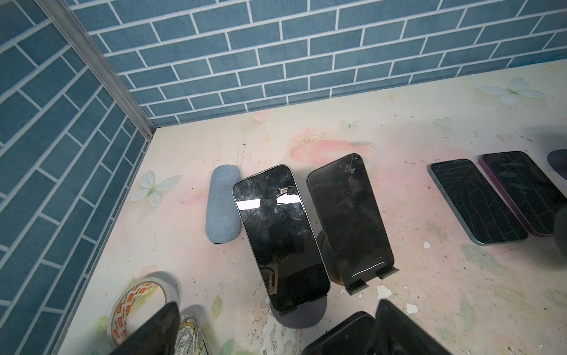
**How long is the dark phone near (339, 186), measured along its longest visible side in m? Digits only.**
0.145

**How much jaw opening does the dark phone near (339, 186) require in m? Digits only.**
0.072

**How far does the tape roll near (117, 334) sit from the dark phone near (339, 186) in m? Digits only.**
0.362

